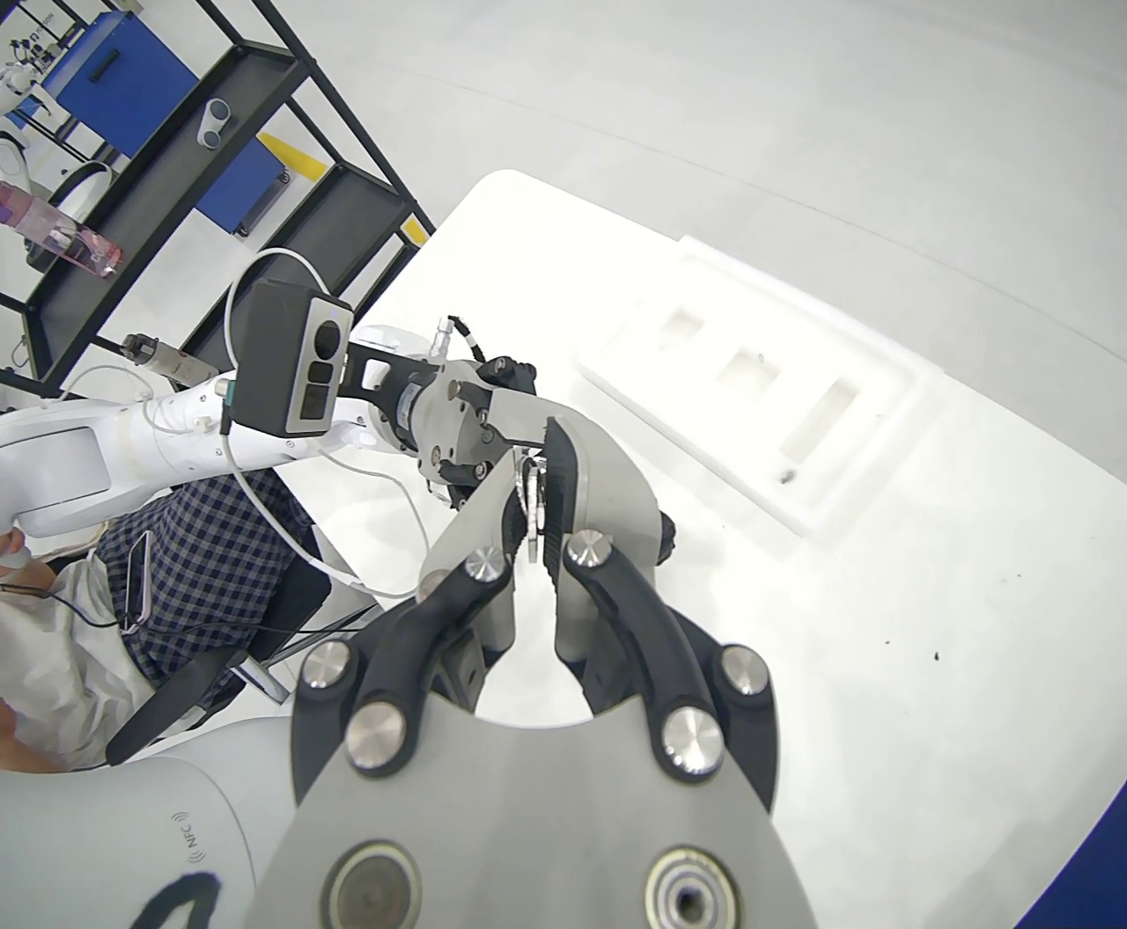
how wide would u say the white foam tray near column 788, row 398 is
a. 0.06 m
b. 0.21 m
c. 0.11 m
b
